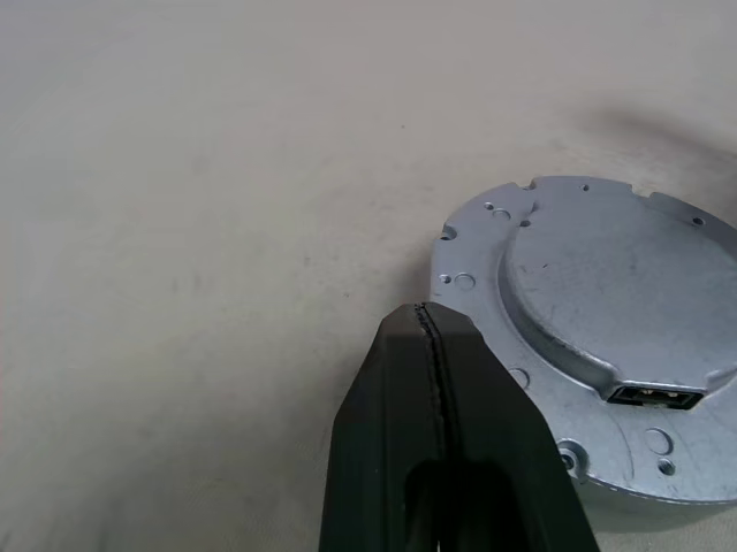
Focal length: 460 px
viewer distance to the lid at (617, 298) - 4.3 inches
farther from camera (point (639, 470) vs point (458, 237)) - Point (458, 237)
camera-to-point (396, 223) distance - 6.5 inches
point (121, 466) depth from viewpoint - 4.2 inches
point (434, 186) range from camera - 7.0 inches
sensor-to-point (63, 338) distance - 5.0 inches
